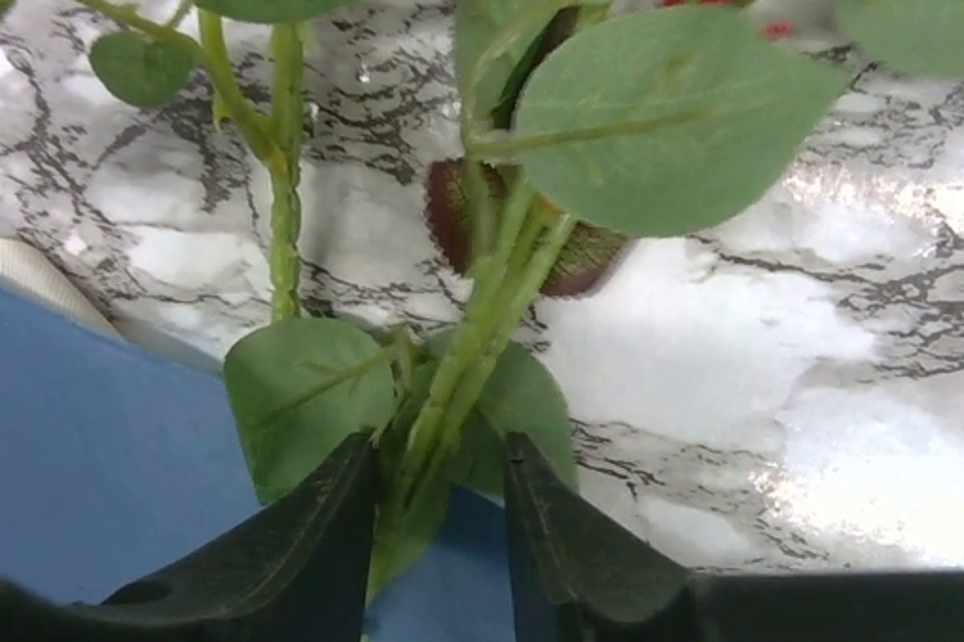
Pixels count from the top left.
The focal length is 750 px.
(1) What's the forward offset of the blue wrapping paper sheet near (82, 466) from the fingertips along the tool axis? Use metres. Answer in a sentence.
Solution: For the fingertips to be even with the blue wrapping paper sheet near (82, 466), the arm must advance 0.010 metres.
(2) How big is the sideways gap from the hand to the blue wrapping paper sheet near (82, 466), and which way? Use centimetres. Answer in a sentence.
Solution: To line the gripper up with the blue wrapping paper sheet near (82, 466), it needs to move 8.4 centimetres left.
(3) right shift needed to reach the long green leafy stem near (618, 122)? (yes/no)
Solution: Yes.
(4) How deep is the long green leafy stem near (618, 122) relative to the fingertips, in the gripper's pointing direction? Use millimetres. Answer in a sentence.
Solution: Along where the gripper points, the separation between its tips and the long green leafy stem near (618, 122) is 5 millimetres.
